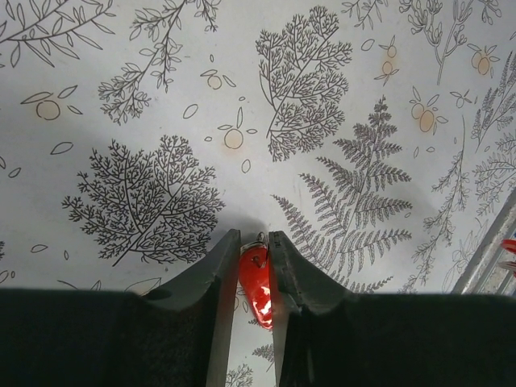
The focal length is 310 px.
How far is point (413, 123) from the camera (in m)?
0.18
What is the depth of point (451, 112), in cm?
19.3
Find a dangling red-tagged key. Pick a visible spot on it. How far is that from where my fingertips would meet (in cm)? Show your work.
Where the fingertips would meet: at (252, 237), depth ~ 14.9 cm
Dangling red-tagged key: at (253, 268), depth ~ 15.3 cm
Forward = object depth - fingertip depth = 15.3 - 14.9 = 0.4 cm
Right of the fingertips ~ 0.1 cm
Down from the fingertips ~ 1.6 cm
Distance = sqrt(forward**2 + right**2 + down**2) = sqrt(0.4**2 + 0.1**2 + 1.6**2) = 1.7 cm
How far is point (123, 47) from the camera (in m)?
0.12
